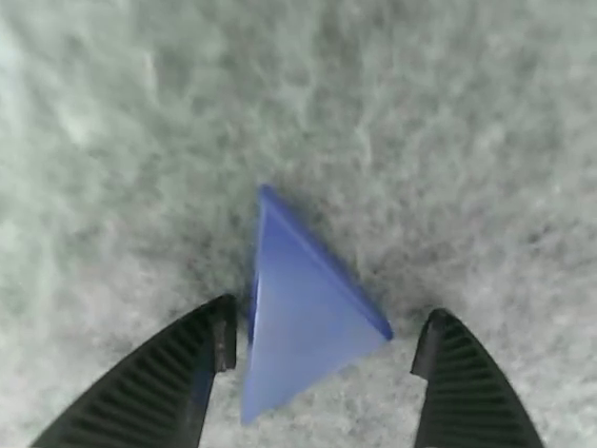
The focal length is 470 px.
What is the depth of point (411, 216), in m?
0.11
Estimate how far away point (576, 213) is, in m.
0.10
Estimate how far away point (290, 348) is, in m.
0.12
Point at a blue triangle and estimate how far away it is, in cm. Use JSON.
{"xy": [302, 304], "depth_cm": 11.2}
